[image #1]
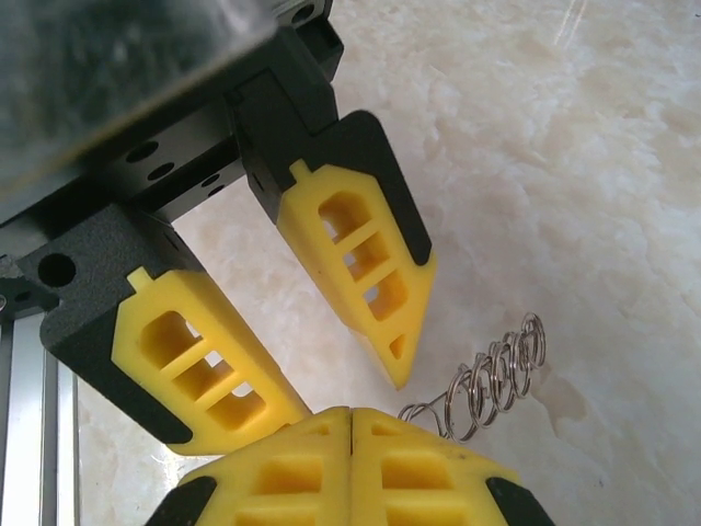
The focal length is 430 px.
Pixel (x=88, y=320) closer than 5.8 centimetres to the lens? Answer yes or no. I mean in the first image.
No.
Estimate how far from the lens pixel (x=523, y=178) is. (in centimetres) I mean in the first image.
33.9
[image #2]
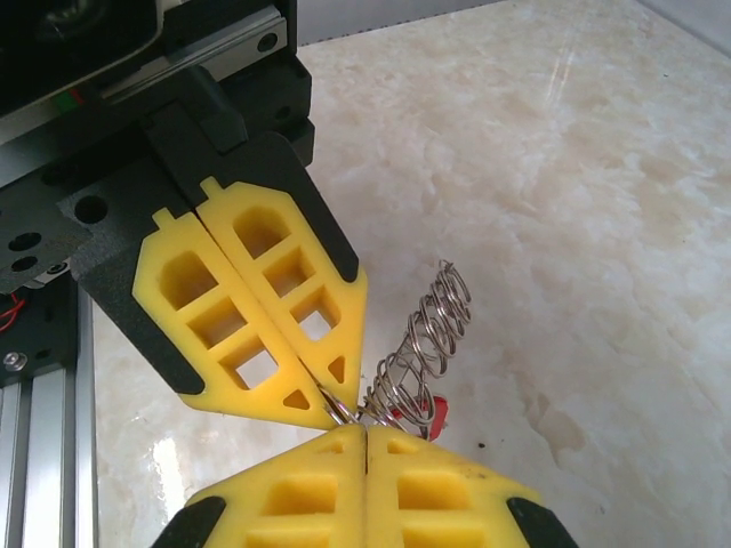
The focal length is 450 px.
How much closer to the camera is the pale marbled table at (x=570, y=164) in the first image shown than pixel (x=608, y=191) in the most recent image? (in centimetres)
5.4
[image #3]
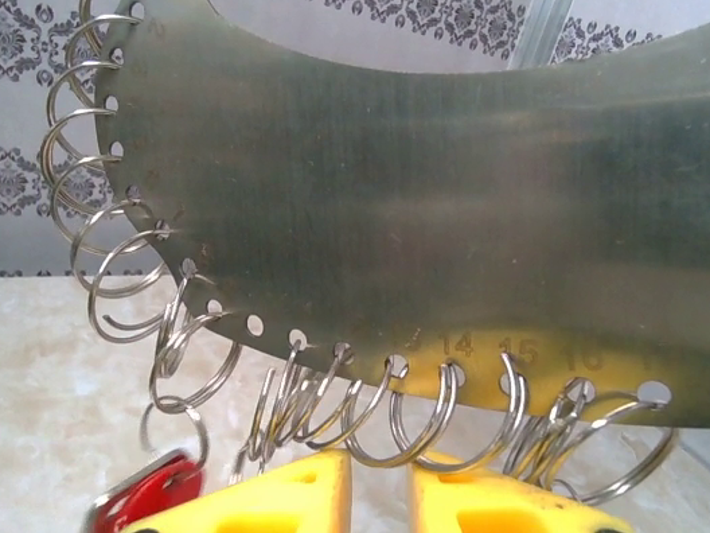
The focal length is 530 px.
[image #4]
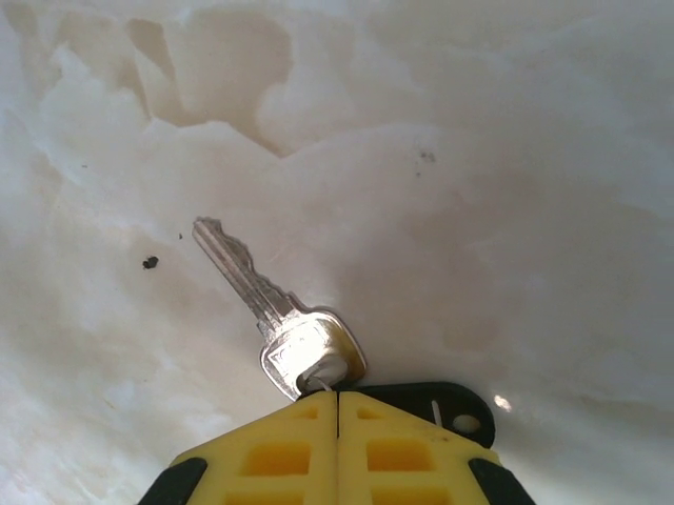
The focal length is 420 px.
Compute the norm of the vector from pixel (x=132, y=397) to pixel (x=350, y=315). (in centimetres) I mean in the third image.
37.5
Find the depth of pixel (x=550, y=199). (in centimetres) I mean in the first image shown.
32.7
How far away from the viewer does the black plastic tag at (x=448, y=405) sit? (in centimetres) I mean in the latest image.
9.1
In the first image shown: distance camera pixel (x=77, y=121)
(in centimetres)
6.8
